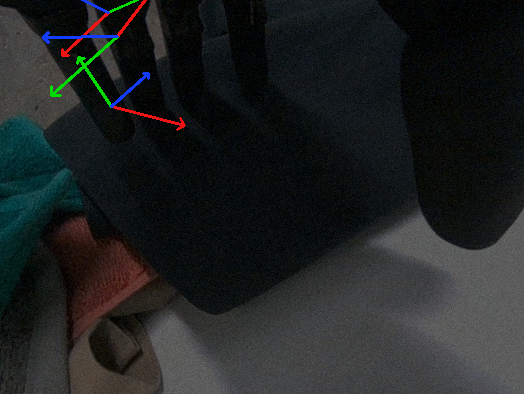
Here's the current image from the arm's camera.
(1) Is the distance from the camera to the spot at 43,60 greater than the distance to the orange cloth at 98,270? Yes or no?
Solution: yes
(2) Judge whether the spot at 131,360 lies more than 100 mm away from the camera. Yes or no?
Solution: yes
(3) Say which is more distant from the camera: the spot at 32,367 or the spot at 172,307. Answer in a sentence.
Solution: I'd go with the spot at 172,307.
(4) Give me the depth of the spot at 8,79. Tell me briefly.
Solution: Roughly 503 mm.
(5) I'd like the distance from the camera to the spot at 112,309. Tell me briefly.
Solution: Roughly 173 mm from the viewpoint.
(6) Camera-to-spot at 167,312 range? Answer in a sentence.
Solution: Its depth is about 202 mm.
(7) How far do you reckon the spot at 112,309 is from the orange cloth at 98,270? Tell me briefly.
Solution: 23 mm
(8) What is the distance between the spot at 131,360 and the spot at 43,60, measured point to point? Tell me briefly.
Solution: Around 499 mm, point to point.
